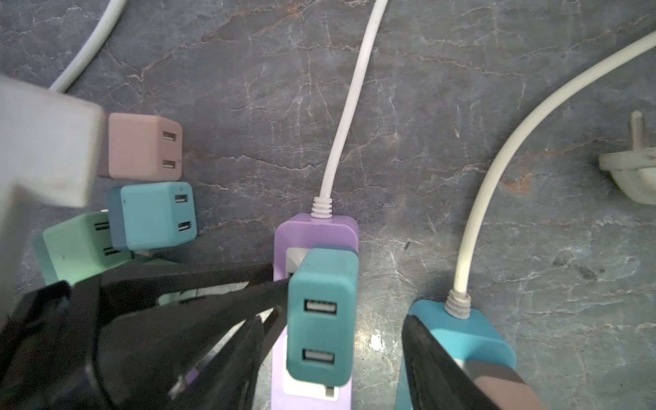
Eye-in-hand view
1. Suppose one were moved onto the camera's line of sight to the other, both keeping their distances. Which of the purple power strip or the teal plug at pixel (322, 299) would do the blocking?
The teal plug.
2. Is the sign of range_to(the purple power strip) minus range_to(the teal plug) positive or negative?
Positive.
